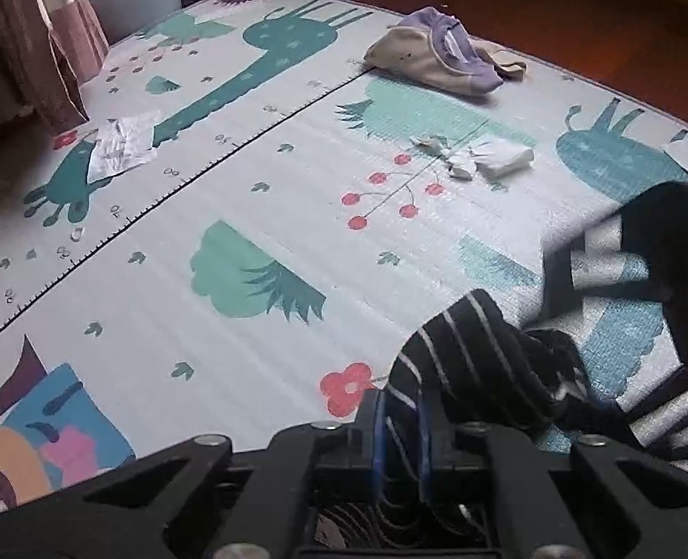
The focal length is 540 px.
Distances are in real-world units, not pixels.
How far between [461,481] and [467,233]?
0.543 meters

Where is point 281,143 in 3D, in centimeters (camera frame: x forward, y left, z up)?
(77.4, 9.6, 20.2)

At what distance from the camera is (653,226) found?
19.1 cm

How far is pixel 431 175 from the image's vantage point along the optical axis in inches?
27.14

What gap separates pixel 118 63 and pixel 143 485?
1.226m

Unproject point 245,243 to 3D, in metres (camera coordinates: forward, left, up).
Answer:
(0.646, 0.121, 0.044)

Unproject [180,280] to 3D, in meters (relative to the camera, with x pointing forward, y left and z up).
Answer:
(0.619, 0.196, -0.001)

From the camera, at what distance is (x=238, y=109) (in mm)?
856

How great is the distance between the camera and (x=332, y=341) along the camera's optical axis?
21.25 inches

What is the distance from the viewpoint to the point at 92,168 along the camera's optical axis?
80.6cm

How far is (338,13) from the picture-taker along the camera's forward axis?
1.092 metres

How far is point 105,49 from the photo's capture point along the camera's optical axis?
94.5 centimetres

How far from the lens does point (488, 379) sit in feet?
0.493

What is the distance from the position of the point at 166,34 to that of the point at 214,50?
219 millimetres

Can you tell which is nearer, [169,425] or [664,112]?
[169,425]

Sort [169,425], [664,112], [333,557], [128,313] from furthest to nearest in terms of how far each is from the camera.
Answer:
[664,112] > [128,313] > [169,425] > [333,557]

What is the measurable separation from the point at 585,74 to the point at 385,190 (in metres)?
0.485

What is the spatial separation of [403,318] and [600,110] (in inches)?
20.42

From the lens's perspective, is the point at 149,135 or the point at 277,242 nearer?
the point at 277,242

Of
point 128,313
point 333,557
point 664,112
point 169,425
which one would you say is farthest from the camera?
point 664,112

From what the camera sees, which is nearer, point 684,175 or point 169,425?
point 169,425

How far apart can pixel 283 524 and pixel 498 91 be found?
2.835ft

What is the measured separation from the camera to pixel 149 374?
538mm
